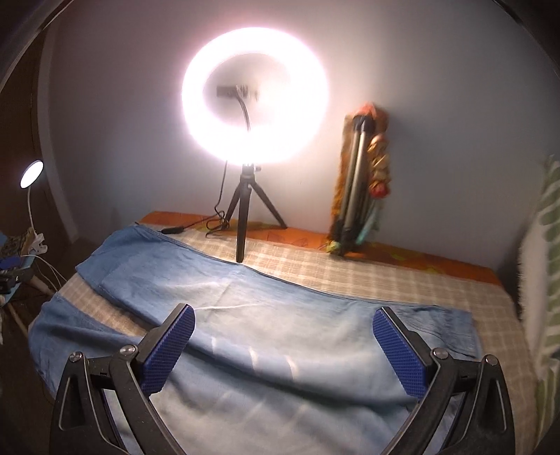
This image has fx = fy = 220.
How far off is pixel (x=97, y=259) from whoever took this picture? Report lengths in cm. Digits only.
38.8
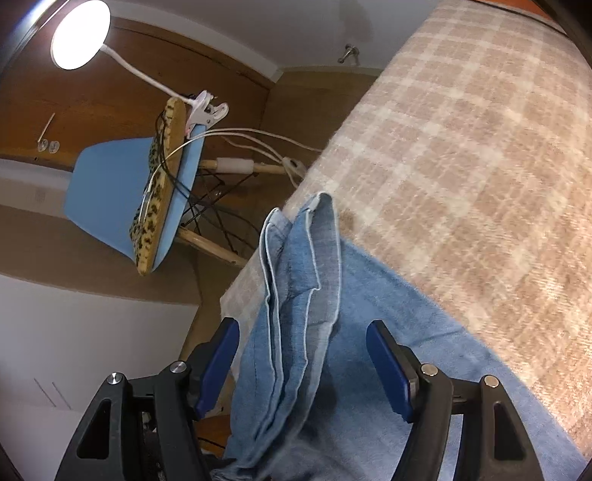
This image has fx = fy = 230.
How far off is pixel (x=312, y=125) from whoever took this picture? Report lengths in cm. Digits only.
81.1
